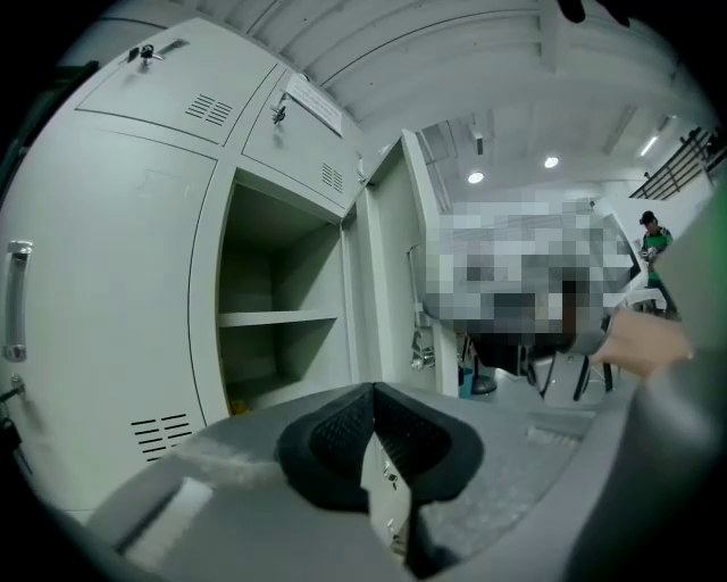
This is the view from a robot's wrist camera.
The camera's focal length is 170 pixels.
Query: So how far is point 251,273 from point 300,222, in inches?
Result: ~11.9 in
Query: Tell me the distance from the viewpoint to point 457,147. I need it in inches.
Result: ~129.5 in
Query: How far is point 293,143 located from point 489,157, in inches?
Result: ~224.1 in
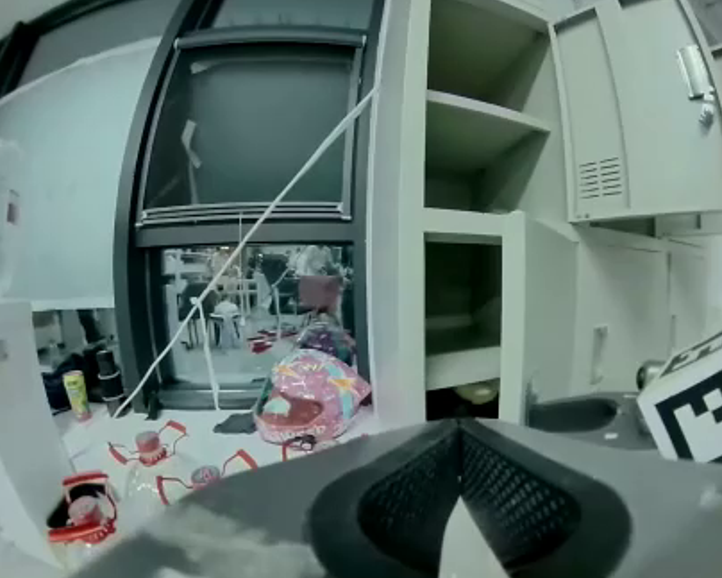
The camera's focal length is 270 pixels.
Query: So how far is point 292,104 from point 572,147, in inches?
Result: ~44.5 in
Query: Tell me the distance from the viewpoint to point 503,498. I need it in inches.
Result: ~2.7 in
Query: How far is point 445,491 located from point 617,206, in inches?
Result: ~16.6 in
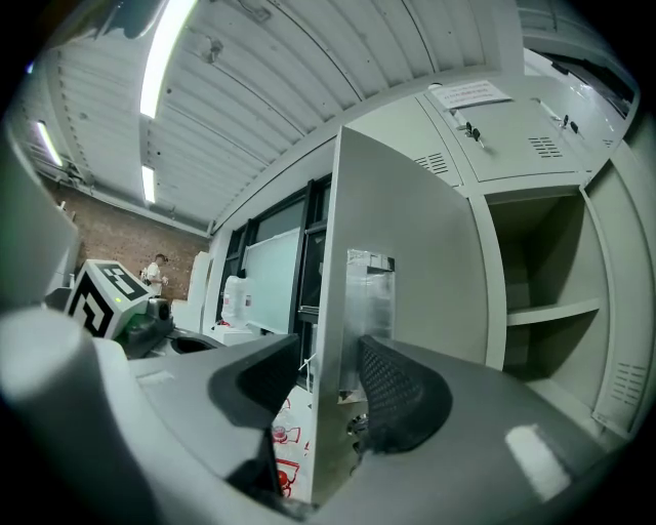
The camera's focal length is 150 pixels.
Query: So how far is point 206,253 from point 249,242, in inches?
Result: ~49.0 in
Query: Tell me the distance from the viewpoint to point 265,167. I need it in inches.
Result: ~76.4 in
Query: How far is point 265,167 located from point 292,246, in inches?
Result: ~50.1 in
